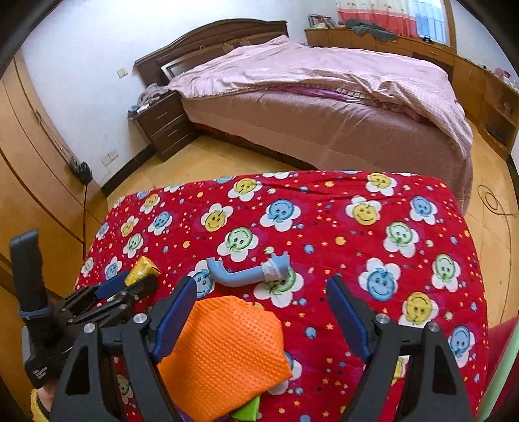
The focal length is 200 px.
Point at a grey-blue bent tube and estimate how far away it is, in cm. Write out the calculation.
Location: (247, 276)
Opposite edges: (209, 273), (291, 267)
Apparent span = √((291 - 209)² + (273 - 267)²) = 82 px
Real span ≈ 6.9 cm
Depth = focal length × real span / apparent span = 200 × 6.9 / 82 = 16.8 cm
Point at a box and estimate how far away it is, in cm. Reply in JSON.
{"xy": [141, 268], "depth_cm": 18.3}
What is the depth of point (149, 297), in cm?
18.3
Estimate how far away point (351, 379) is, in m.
0.101
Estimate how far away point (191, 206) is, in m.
0.246
